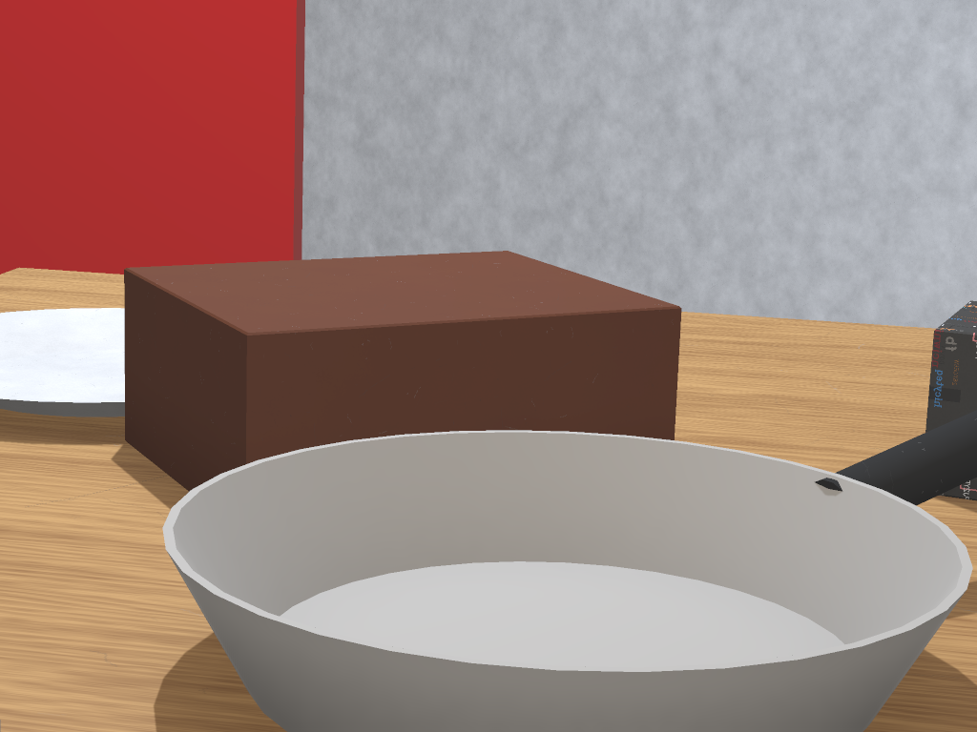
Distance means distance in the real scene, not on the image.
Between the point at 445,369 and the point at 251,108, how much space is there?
1.681 metres

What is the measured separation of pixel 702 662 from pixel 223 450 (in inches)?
8.73

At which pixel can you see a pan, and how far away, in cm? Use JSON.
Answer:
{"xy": [573, 581], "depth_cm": 66.7}

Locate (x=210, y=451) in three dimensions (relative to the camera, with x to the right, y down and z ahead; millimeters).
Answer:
(-106, 33, 745)

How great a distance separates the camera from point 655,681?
1.561 feet

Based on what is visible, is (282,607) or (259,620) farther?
(282,607)

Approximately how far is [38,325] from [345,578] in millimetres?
423

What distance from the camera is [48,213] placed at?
8.019ft

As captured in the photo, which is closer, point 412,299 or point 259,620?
point 259,620

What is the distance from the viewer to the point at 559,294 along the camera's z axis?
31.52 inches

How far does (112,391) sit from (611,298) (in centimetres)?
26.4

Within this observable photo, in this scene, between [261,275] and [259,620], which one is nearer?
[259,620]

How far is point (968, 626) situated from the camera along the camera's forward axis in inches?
25.53

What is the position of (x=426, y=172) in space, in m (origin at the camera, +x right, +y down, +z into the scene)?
(-0.147, -0.465, 4.669)

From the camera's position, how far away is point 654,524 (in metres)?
0.687

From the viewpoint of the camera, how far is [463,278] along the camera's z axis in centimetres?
83.1

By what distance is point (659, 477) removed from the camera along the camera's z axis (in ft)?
2.271

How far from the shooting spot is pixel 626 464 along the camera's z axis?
697mm
